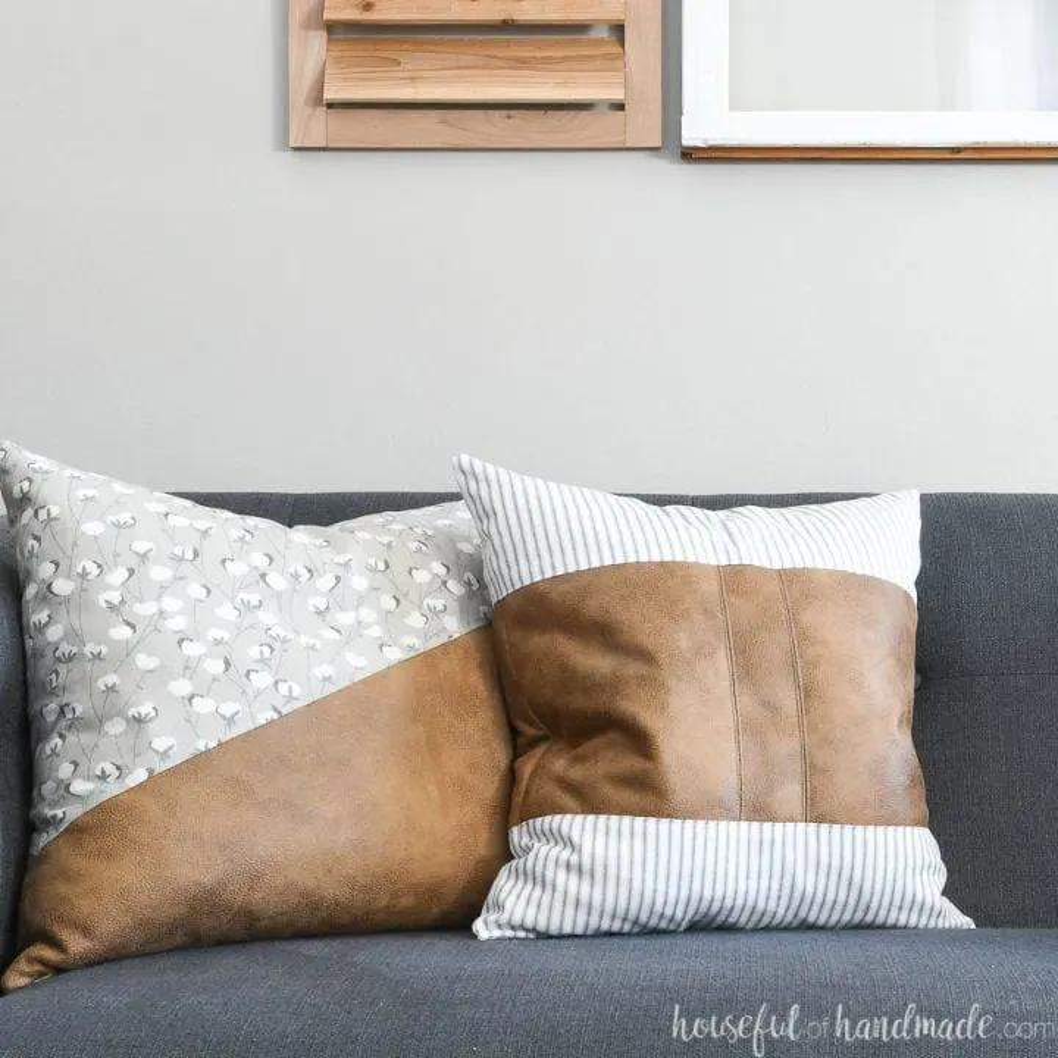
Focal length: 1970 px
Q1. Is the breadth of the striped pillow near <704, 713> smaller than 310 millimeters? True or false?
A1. false

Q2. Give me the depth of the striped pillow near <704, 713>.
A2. It's roughly 1896 millimeters from the lens.

